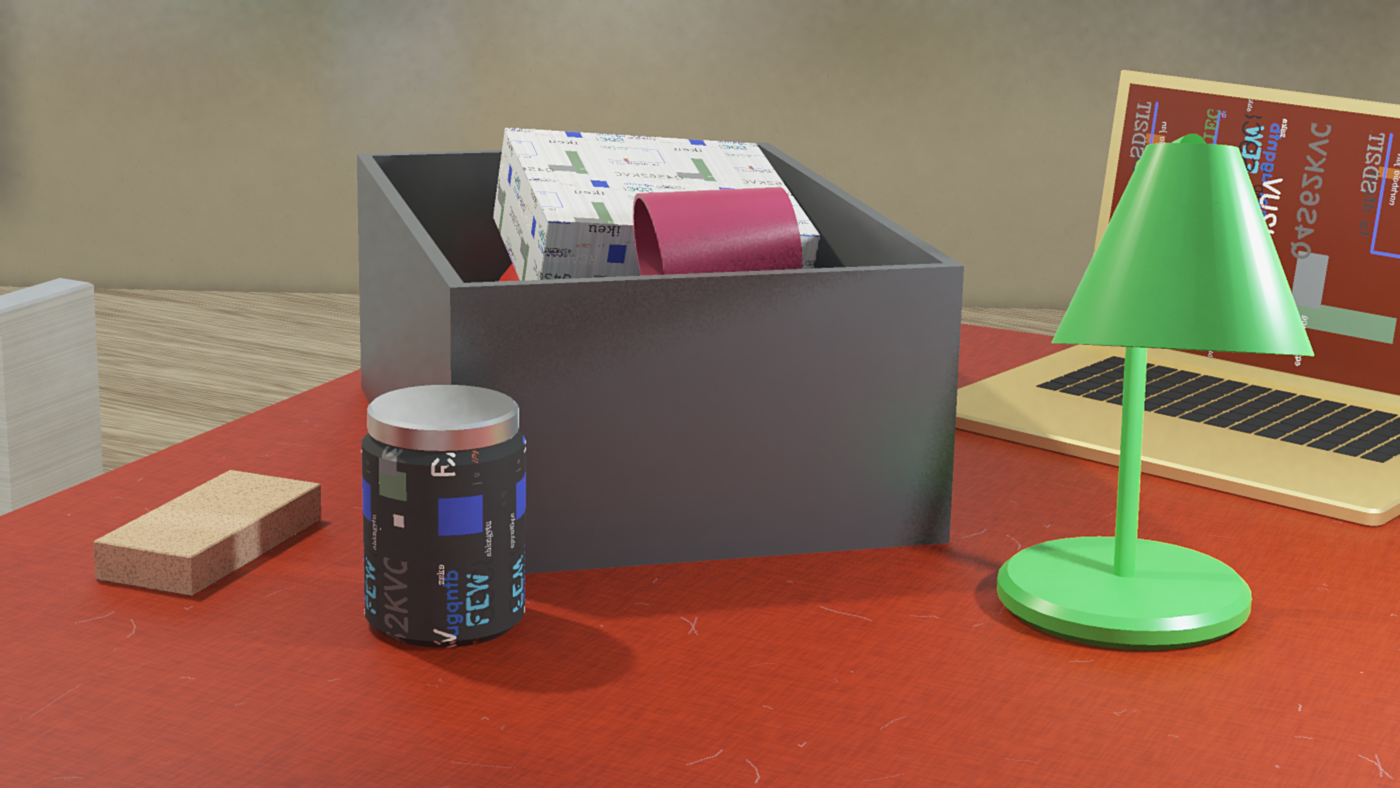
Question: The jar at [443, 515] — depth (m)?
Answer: 1.25m.

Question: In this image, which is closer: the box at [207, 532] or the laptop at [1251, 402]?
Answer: The box.

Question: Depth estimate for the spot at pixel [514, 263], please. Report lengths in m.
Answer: 1.61m.

